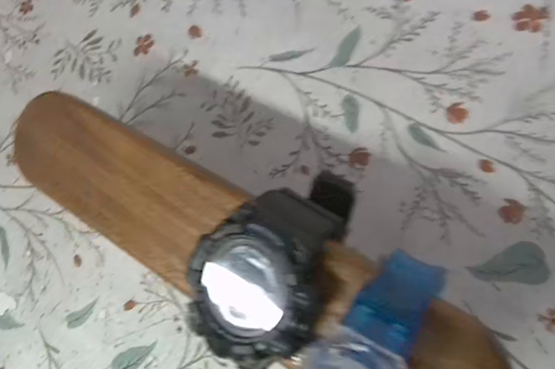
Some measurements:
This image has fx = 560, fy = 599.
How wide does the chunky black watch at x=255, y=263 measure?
Approx. 4.9 cm
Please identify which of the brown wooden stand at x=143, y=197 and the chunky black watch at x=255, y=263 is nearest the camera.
The chunky black watch
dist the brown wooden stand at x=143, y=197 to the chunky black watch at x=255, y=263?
Approx. 7.1 cm
